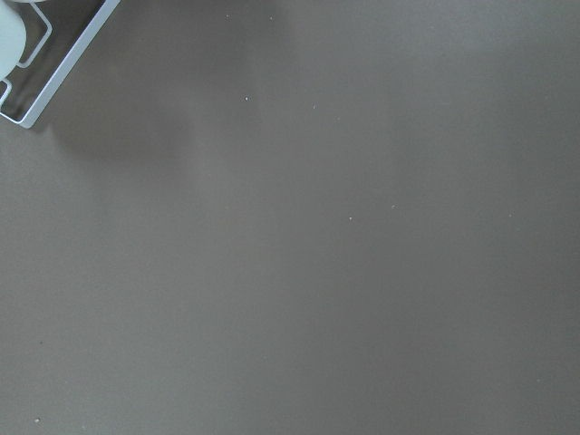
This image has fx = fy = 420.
the camera and point (14,304) more than 18 centimetres apart?
Yes
Tell me the distance from the viewpoint to point (312,321). A rough figure will do. Reply in plain English.
It's about 36 centimetres away.
What's the distance from my viewpoint to point (11,271)? A rough figure will do. Reply in plain English.
Approximately 35 centimetres.
Judging from the image, how far is point (115,216) from point (495,149)? A rough figure will do. Reply in plain English.
Around 34 centimetres.
distance from camera to point (115,216)? A rough figure will do. Reply in plain English.
It's 36 centimetres away.
Give me the range from the camera to point (520,344). A rough figure will do. Reply in plain English.
The depth is 36 centimetres.
Guess how far point (81,246) is from the lens. A rough figure will do. Reply in plain English.
Looks like 35 centimetres.
quick q: point (495,149) under 20 centimetres from the cam?
No
